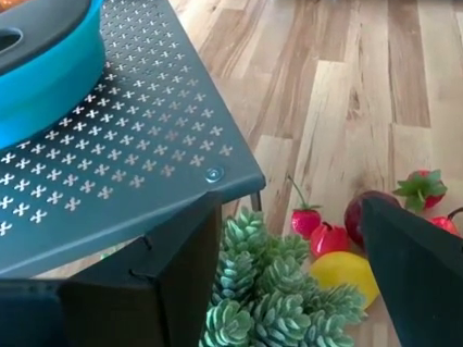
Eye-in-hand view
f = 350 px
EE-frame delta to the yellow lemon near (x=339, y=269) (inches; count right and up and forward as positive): (1.8, -4.3, 4.5)
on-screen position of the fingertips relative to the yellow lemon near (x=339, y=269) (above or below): above
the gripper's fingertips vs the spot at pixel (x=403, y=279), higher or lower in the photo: higher
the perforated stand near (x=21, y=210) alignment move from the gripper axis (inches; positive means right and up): (-5.1, -1.2)
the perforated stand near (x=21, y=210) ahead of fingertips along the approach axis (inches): 2.3
